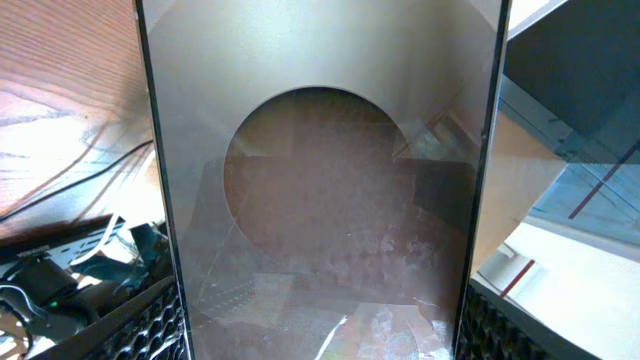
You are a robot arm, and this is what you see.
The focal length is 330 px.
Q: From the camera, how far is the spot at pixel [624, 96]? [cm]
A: approximately 74.2 cm
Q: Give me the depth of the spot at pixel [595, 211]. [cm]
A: approximately 103.8 cm
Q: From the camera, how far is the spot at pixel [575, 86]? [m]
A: approximately 0.804 m
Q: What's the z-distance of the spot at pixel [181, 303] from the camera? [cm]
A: approximately 8.9 cm
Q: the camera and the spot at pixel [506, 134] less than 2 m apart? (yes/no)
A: yes
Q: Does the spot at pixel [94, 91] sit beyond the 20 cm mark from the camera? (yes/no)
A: yes
